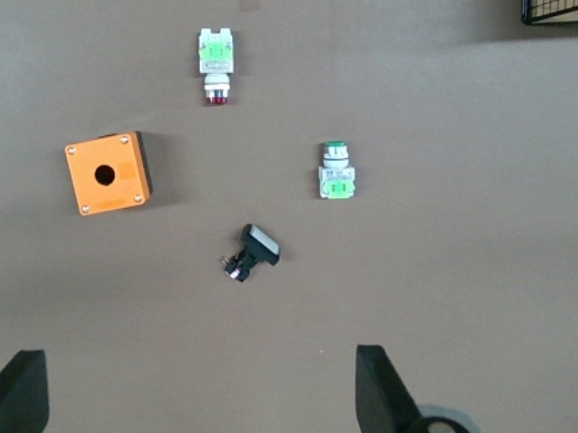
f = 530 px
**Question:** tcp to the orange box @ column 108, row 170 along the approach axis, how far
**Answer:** About 39.9 centimetres.

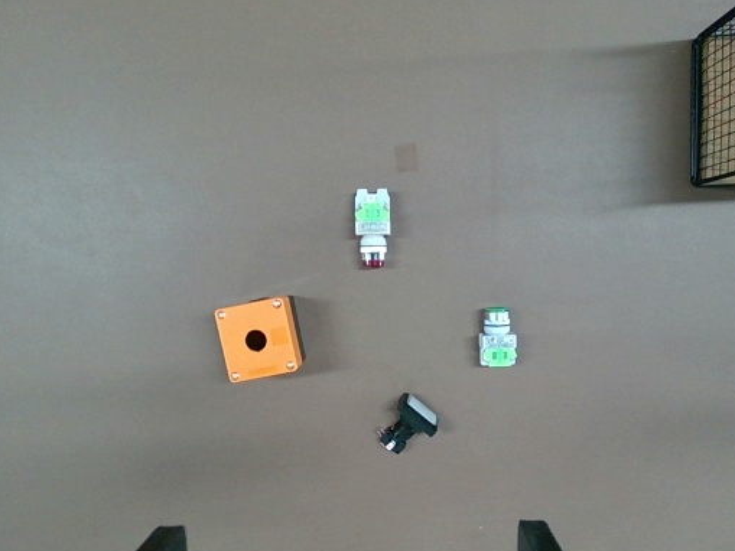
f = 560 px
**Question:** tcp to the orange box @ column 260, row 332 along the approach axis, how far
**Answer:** About 41.2 centimetres.

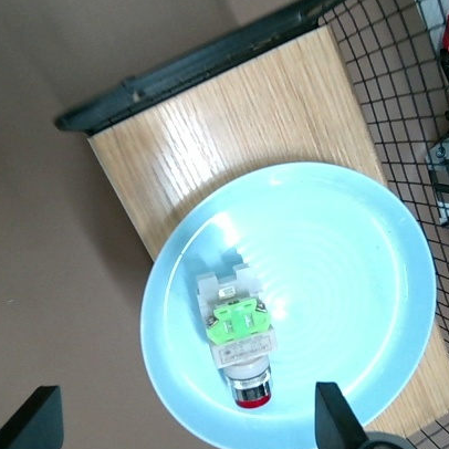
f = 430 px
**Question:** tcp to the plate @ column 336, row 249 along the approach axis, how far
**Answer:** About 11.2 centimetres.

